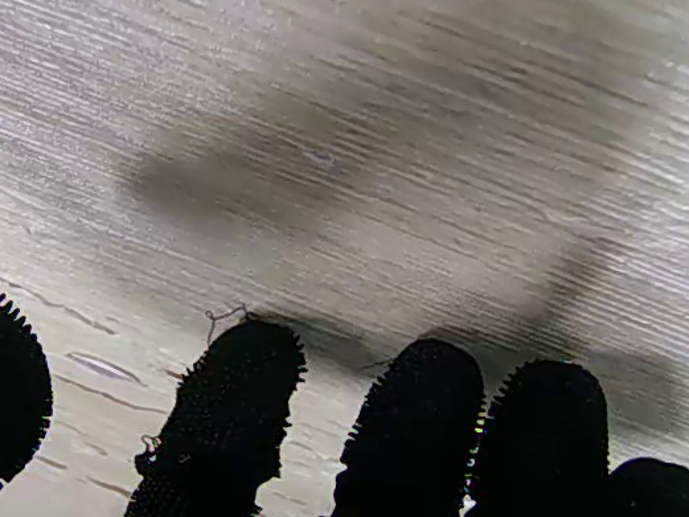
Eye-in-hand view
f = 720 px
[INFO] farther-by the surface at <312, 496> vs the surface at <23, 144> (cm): 8
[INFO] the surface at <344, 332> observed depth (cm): 13
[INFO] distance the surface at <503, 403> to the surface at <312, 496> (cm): 10
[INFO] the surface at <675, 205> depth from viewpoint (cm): 9
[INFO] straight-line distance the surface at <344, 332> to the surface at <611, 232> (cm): 5
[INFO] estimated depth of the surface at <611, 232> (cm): 10
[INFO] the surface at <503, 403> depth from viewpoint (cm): 11
